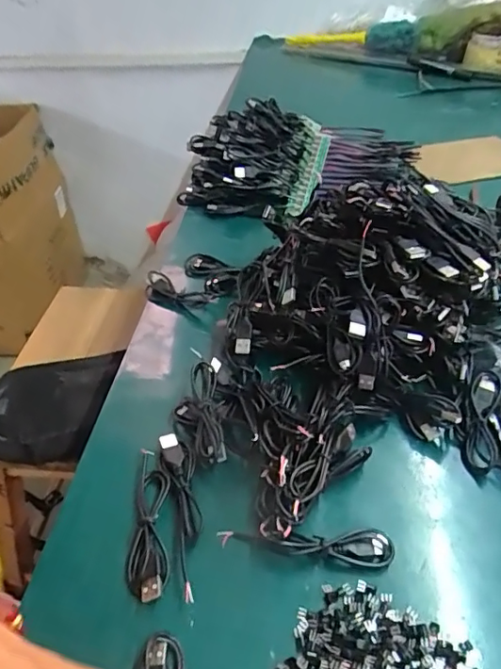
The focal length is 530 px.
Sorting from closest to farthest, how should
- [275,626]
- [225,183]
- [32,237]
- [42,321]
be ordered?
[275,626]
[225,183]
[42,321]
[32,237]

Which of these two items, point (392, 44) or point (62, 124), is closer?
point (392, 44)

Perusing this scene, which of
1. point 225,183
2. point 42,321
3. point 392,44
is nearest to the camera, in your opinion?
point 225,183

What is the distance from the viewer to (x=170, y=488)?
375 mm

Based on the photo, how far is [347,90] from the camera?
1.156 meters

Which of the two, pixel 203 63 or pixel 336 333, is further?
pixel 203 63

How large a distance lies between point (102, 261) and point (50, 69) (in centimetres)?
58.5

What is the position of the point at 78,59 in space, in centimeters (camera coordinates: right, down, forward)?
(-41.5, -66.2, 128.7)

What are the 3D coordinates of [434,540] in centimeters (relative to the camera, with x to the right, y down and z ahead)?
(12.3, 13.7, 35.6)

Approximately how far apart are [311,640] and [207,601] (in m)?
0.066

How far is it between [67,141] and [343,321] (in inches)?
53.42

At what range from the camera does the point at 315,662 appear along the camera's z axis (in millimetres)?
298

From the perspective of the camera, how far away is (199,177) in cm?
69.8

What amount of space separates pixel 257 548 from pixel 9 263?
1212 mm

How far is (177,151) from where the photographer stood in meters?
1.368

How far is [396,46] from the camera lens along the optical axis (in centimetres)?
103.8

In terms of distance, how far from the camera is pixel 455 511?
37.4 cm

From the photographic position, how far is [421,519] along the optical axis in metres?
0.368

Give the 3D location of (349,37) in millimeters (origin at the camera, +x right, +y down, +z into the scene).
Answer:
(205, -613, 1100)

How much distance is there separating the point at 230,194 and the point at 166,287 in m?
0.195

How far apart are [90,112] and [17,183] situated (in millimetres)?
283

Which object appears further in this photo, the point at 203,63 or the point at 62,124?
the point at 62,124

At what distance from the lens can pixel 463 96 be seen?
3.189 ft
